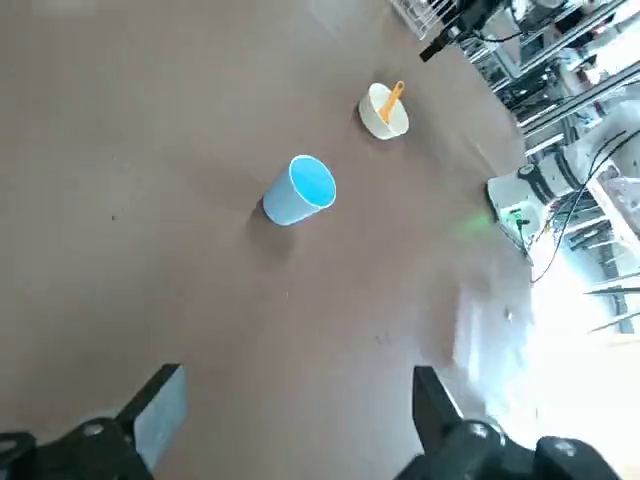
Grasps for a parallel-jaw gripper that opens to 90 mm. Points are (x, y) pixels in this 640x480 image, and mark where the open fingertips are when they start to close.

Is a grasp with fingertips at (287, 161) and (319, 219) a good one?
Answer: Yes

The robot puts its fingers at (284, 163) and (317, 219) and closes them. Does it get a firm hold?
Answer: Yes

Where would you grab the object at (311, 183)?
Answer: [[279, 163], [320, 217]]

